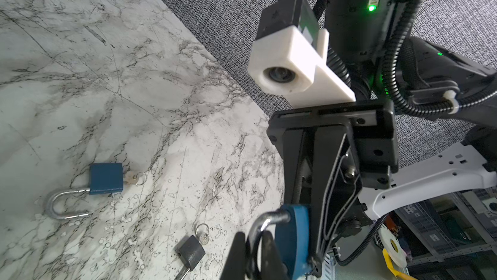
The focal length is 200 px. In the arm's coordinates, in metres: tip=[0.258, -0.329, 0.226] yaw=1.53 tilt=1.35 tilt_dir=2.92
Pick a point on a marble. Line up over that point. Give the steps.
Marble: pixel (89, 80)
Where the gripper would land: below the picture
Gap right in the picture ≈ -0.158 m
Gap up in the picture ≈ 0.253 m
Picture right, in the arm's axes = (cos(yaw), sin(yaw)) = (cos(1.53), sin(1.53)) = (0.041, 0.999)
Picture up, in the arm's axes = (-sin(yaw), cos(yaw)) = (-0.999, 0.041)
Move = gap right × picture right + gap up × picture up = -0.158 × (0.041, 0.999) + 0.253 × (-0.999, 0.041) = (-0.259, -0.147) m
Goal = tip + move = (0.258, -0.329) + (-0.259, -0.147) = (-0.001, -0.476) m
Length of the move = √((-0.259)² + (-0.147)²) = 0.298 m
Already lined up (within 0.02 m)? 0.298 ≥ 0.02, so no
